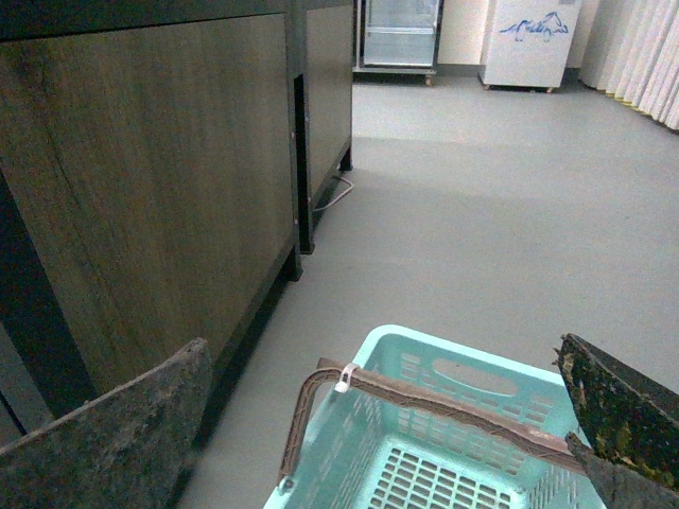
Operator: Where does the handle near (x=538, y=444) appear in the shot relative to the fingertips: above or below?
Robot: below
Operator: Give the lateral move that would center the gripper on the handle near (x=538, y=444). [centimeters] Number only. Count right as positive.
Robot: 13.6
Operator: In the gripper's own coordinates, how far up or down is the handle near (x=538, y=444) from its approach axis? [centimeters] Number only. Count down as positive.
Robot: 19.9
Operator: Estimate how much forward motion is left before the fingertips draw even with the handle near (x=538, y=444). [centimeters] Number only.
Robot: 12.0
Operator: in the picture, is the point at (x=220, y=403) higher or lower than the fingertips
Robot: lower
